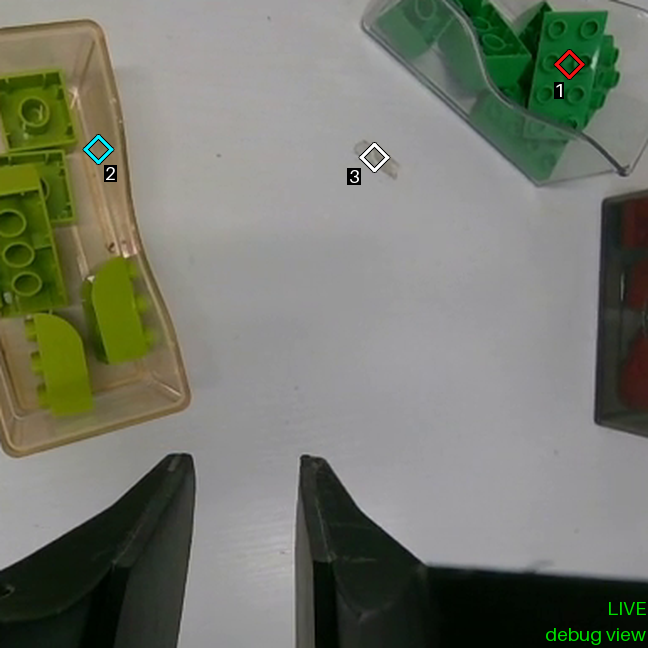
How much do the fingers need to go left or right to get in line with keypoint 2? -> Left by 72 millimeters
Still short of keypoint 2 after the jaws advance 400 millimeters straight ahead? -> No
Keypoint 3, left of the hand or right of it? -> Right
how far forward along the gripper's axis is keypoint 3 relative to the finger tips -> 259 millimeters
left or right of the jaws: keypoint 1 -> Right
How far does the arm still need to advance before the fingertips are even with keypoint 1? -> 283 millimeters
